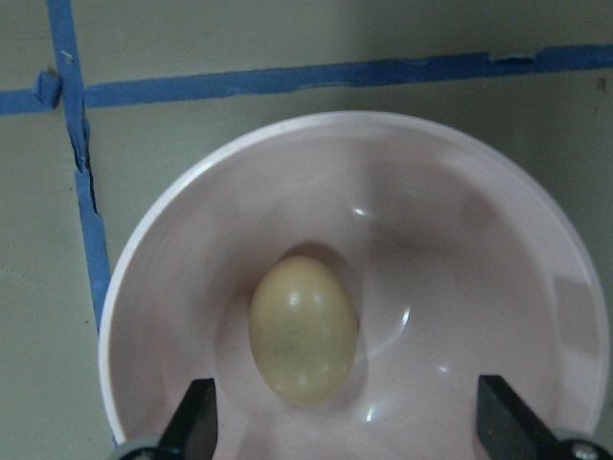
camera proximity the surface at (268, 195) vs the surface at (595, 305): the surface at (595, 305)
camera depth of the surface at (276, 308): 16.4 centimeters
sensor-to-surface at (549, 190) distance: 19.1 centimeters
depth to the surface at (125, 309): 13.4 centimeters
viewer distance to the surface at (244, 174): 15.3 centimeters
